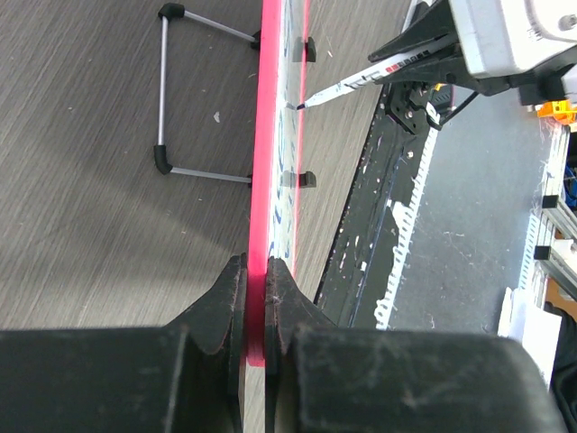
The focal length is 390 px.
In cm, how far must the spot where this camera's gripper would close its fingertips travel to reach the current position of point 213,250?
22.5

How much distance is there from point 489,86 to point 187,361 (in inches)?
9.07

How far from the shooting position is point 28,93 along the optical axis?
0.275 m

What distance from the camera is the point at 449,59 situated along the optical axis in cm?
24.0

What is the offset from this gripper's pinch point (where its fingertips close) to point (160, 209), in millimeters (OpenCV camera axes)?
(-99, -25, 186)

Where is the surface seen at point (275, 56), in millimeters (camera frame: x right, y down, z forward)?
(-5, -53, 128)

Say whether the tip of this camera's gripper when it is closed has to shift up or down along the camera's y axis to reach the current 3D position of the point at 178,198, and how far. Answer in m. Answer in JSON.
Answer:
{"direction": "up", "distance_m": 0.035}

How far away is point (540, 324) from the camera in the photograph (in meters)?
0.717

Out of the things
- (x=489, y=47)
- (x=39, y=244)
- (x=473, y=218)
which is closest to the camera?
(x=489, y=47)

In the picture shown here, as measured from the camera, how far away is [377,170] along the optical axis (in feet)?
1.704

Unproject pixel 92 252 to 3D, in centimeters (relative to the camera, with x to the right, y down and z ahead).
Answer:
(-15.6, 2.8, 29.8)

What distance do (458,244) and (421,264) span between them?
10.3 centimetres

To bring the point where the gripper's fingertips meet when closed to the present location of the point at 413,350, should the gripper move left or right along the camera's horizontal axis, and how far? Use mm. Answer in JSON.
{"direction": "right", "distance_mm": 24}

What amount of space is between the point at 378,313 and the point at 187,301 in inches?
10.34

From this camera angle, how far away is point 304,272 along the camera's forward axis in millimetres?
434

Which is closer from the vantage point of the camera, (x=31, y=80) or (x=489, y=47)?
(x=489, y=47)

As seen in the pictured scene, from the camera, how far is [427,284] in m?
0.574

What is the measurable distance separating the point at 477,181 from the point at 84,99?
611 millimetres

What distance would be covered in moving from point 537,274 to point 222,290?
0.876 meters

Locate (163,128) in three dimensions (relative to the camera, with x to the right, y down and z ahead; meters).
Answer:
(-0.111, -0.078, 0.339)

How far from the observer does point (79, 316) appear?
290mm

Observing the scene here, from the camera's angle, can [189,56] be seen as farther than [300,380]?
Yes

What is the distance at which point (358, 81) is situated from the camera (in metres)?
0.278

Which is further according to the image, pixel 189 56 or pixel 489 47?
pixel 189 56

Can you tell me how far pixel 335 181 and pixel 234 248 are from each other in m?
0.159

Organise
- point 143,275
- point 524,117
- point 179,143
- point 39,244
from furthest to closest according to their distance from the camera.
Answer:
point 524,117 > point 179,143 > point 143,275 > point 39,244

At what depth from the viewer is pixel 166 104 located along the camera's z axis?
0.342 metres
